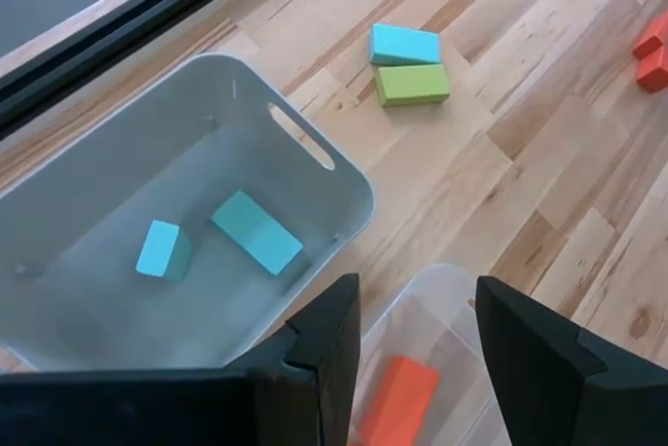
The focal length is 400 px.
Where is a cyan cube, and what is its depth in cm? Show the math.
Pixel: (166, 252)
Endpoints: (158, 276), (175, 226)
Size in pixels = √((175 - 158)² + (276 - 226)²) = 53 px
True size ≈ 2.9 cm
Distance = focal length · true size / size in pixels = 400 · 2.9 / 53 = 21.9 cm
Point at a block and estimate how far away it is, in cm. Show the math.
Pixel: (244, 221)
Endpoints: (224, 203), (289, 261)
Size in pixels = √((289 - 224)² + (261 - 203)²) = 87 px
True size ≈ 6.0 cm
Distance = focal length · true size / size in pixels = 400 · 6.0 / 87 = 27.6 cm
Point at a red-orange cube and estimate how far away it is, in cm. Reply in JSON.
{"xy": [658, 73], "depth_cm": 42.7}
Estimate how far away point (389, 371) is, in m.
0.292
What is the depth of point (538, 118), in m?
0.397
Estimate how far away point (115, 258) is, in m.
0.265
